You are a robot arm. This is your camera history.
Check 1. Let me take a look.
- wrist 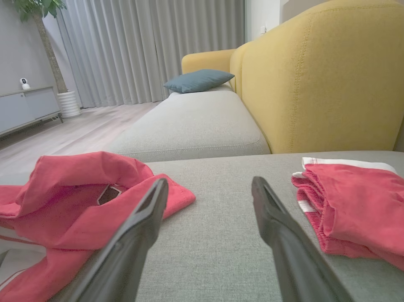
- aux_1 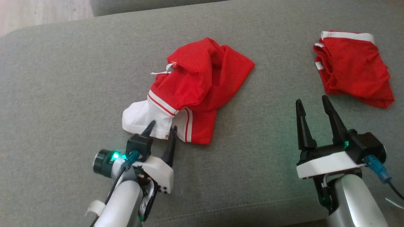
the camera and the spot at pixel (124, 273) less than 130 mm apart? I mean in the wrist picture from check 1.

Yes.

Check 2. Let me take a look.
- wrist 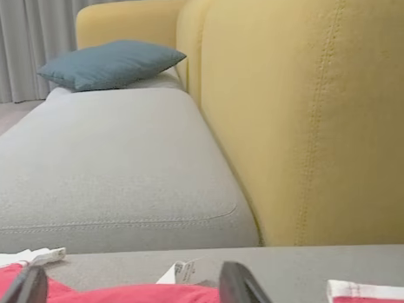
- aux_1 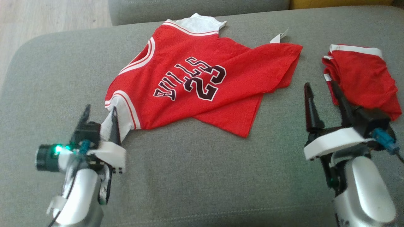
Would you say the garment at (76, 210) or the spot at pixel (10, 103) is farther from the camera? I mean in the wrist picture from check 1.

spot at pixel (10, 103)

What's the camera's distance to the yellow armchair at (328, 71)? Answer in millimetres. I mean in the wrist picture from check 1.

468

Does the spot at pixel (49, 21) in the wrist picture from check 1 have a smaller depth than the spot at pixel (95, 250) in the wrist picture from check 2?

No.

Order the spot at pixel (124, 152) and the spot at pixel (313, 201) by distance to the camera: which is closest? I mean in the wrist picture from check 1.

spot at pixel (313, 201)

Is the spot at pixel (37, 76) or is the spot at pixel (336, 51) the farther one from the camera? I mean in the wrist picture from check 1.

spot at pixel (37, 76)

